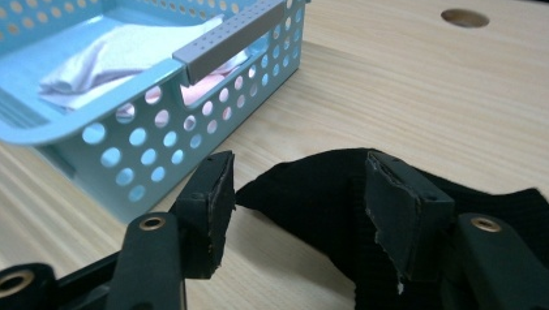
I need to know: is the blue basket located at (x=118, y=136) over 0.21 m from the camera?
No.
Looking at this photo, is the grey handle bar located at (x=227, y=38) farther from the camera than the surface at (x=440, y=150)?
No.
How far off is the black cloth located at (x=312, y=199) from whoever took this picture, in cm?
Looks like 15.1 cm.
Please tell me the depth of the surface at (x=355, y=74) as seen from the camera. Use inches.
It's 10.0 in away.
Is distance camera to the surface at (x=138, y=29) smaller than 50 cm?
Yes.
